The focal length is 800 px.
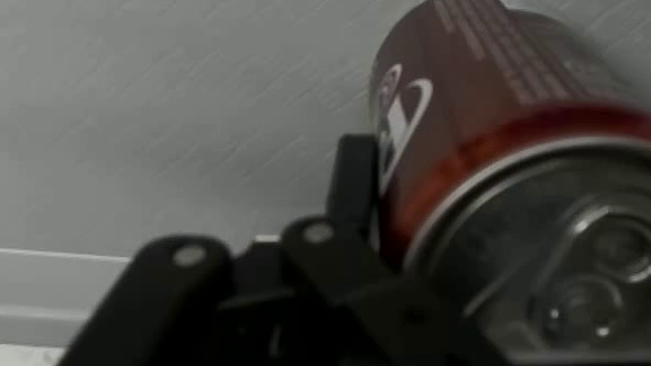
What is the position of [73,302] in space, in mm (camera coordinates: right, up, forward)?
(-69, -32, 232)

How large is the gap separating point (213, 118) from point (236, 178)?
0.018 metres

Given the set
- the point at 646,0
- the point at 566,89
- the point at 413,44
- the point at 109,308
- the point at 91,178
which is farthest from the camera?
the point at 91,178

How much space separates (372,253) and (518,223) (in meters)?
0.025

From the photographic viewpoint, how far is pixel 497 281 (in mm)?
130

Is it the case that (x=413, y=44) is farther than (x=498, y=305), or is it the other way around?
(x=413, y=44)

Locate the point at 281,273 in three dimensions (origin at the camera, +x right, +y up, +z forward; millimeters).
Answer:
(-6, -13, 124)

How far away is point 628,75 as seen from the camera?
210 millimetres

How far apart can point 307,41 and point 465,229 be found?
9.8 centimetres

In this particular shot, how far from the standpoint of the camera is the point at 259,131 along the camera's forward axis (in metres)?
0.220

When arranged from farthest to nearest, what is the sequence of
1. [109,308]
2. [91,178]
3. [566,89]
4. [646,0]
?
[91,178]
[646,0]
[566,89]
[109,308]

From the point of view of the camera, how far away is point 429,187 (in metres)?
0.127

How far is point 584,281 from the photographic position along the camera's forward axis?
13.0 cm

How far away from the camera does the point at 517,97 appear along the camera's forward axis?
0.130 m

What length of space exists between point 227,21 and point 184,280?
10.9 cm

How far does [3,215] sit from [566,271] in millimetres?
166

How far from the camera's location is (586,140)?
4.68 inches

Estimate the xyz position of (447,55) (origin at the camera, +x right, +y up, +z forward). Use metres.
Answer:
(0.025, 0.026, 0.160)

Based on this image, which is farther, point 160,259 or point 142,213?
point 142,213

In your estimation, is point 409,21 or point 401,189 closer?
point 401,189

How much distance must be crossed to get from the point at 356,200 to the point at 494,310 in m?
0.029

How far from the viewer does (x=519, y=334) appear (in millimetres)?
134

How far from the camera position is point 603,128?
12.0cm
